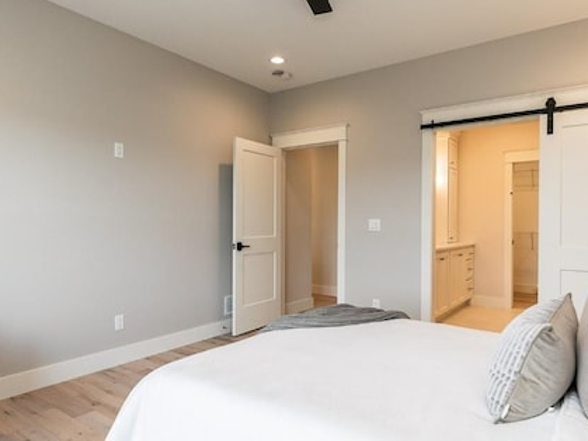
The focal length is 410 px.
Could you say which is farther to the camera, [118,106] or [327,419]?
[118,106]

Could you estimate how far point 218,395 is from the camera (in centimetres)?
125

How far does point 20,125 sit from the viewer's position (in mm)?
2739

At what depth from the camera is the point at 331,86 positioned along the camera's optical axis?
173 inches

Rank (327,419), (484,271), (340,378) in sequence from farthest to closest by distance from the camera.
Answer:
(484,271) > (340,378) > (327,419)

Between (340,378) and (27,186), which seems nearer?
(340,378)

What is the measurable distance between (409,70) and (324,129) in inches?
39.6

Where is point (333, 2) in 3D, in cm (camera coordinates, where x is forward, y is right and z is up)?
(287, 27, 152)

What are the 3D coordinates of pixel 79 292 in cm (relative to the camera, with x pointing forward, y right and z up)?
(306, -164, -55)

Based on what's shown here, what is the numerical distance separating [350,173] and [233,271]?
1.57m

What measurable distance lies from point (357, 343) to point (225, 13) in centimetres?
254

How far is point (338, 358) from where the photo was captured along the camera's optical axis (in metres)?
1.58

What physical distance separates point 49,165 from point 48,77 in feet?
2.05

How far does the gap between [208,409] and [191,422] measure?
0.07m

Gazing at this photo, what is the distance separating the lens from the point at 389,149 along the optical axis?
405 cm

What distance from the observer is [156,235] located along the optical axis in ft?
11.9

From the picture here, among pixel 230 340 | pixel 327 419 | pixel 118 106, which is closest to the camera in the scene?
pixel 327 419

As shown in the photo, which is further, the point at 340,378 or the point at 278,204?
the point at 278,204

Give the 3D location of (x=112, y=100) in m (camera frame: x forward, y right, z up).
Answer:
(3.29, -1.47, 0.98)

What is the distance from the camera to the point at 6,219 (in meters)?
2.66

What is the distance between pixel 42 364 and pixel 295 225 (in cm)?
320

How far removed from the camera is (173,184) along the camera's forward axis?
377cm

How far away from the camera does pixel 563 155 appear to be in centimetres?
321
